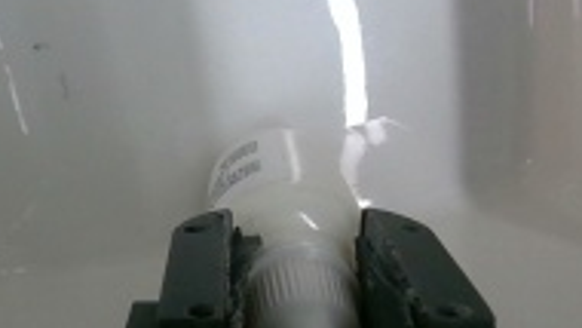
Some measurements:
- Estimate the camera's range to the small white bottle at pixel 271,173. Answer in a sentence.
- It's about 5.3 inches away.
- what depth is the surface at 90,148 at
Tell me briefly.
- Around 6.5 inches.
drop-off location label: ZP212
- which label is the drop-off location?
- The drop-off location is ZP212.
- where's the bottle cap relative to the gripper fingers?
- The cap is between the two black fingers.
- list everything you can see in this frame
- A white bottle with a ribbed cap and a printed label, two black gripper fingers, and a glossy white container.
- how far apart the surface at 433,308 and the small white bottle at pixel 271,173
Answer in a sentence.
- It comes to 2.5 inches.
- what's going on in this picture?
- Two black gripper fingers are on either side of the ribbed cap of a white bottle lying in a shiny white container.
- which is deeper the surface at 464,13 or the surface at 439,246
Tell me briefly.
- Farther: the surface at 464,13
